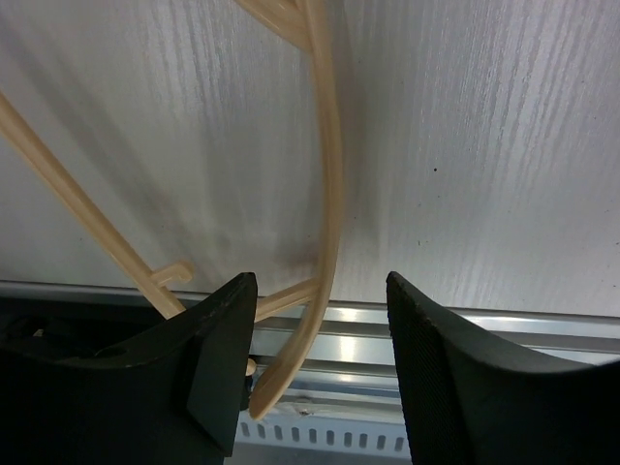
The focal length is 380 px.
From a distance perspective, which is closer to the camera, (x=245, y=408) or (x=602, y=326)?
(x=602, y=326)

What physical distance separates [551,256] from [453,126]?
0.070 metres

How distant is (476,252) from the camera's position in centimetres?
15.2

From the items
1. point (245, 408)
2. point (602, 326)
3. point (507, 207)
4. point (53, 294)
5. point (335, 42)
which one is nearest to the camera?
point (335, 42)

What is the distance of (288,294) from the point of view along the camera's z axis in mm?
160

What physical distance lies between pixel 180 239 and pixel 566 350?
7.26 inches

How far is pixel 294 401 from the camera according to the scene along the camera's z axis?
220 millimetres

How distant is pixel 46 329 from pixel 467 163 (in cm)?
20.9

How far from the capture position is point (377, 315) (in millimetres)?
177

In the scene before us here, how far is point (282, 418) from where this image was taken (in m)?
0.231

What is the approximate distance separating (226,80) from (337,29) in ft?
0.129

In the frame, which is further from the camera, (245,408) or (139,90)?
(245,408)

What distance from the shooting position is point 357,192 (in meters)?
0.142

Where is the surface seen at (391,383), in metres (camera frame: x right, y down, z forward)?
(0.041, 0.081, 0.202)

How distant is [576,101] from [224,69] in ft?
0.368

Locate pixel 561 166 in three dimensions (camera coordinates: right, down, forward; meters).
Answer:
(0.085, -0.023, 0.129)

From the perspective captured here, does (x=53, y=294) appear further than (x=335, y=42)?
Yes

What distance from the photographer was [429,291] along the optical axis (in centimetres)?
16.5

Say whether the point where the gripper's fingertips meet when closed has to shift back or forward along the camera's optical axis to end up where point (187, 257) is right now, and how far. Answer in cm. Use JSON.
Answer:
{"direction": "forward", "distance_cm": 1.9}

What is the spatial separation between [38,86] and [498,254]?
18.3cm

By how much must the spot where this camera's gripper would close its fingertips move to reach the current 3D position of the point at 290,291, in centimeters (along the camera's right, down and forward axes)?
(-1.1, 0.5, 1.1)

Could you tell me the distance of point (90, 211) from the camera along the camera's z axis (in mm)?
134

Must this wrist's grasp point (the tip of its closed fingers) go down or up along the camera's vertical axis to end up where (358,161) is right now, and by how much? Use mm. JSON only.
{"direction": "up", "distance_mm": 45}

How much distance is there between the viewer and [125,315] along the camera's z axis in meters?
0.190

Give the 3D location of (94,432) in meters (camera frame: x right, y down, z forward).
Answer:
(-0.031, 0.028, 0.052)

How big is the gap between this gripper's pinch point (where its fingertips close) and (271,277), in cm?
2.9

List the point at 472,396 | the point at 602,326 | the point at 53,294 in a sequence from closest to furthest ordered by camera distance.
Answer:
the point at 472,396 < the point at 602,326 < the point at 53,294
